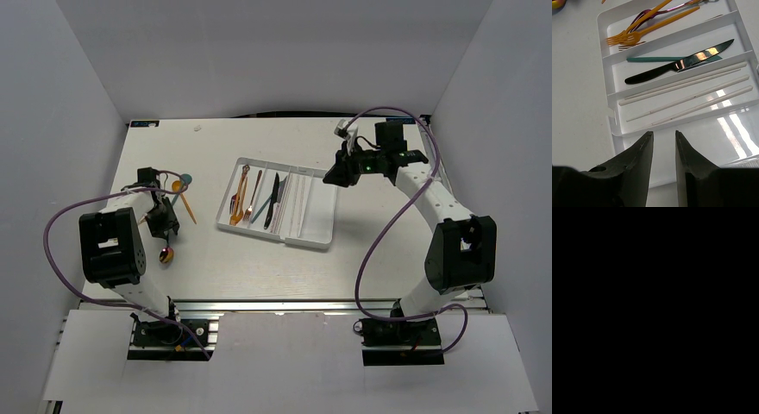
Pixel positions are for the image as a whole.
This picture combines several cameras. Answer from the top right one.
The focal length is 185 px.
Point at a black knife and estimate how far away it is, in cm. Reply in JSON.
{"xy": [676, 66], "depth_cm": 34.6}
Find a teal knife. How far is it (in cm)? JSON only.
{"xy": [652, 59], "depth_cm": 36.0}
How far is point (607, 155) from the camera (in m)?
0.352
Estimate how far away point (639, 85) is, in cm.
33.3
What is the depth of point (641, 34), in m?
0.375
